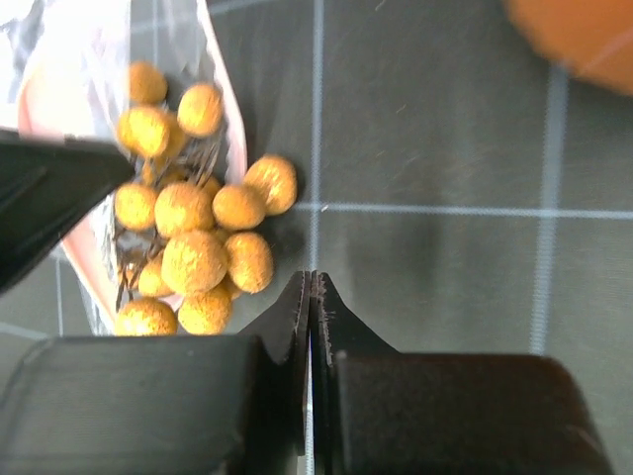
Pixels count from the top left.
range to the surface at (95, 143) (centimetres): 17.0
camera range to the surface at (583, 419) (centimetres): 3.0
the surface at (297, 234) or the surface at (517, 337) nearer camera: surface at (517, 337)
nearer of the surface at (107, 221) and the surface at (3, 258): surface at (3, 258)
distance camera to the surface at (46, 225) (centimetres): 15.7
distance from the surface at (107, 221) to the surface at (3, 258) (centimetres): 5.8
